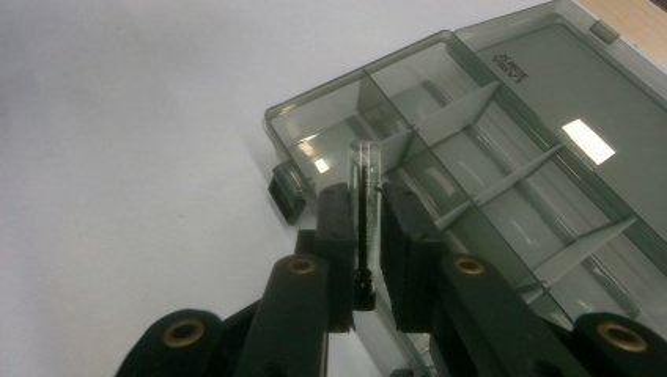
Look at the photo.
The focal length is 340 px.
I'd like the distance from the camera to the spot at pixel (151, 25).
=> 261 millimeters
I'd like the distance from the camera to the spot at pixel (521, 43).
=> 254 millimeters
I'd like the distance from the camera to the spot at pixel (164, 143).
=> 219 millimeters
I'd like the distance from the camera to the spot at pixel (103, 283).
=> 182 millimeters
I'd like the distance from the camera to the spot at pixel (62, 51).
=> 247 millimeters
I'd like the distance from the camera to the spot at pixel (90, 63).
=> 244 millimeters
